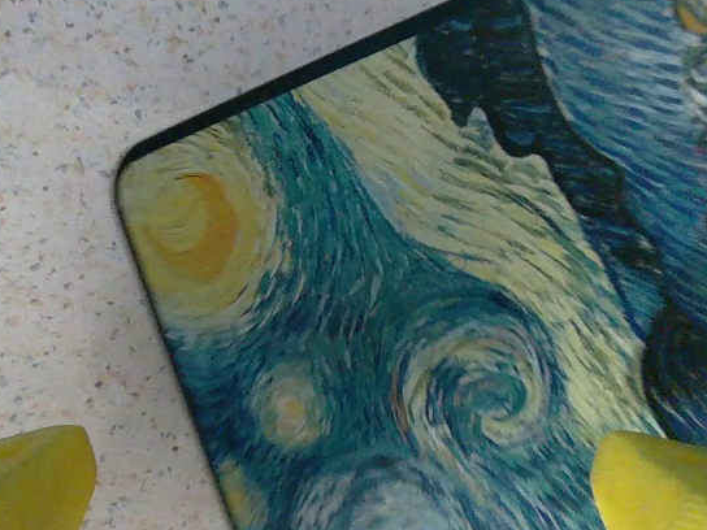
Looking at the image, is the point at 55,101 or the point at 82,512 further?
the point at 55,101

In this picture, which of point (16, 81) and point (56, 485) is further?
point (16, 81)

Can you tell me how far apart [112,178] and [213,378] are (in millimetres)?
85

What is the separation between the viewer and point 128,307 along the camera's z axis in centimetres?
18.8

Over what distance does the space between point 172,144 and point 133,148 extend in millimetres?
15

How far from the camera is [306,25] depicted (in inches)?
8.18

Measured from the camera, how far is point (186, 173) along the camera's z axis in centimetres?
19.0

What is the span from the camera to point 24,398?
17.7 cm

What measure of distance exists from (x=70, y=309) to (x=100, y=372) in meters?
0.026

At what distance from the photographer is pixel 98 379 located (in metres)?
0.185

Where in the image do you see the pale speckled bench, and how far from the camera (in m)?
(22,155), 0.176 m

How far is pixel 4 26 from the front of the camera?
0.571 ft

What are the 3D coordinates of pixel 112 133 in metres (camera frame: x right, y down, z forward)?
(-0.090, -0.049, 0.186)

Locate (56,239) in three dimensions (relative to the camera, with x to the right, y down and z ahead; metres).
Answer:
(-0.109, -0.009, 0.180)

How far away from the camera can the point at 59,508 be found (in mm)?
81

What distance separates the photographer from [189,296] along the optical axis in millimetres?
190

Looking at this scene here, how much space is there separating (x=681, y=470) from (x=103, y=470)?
0.187 m
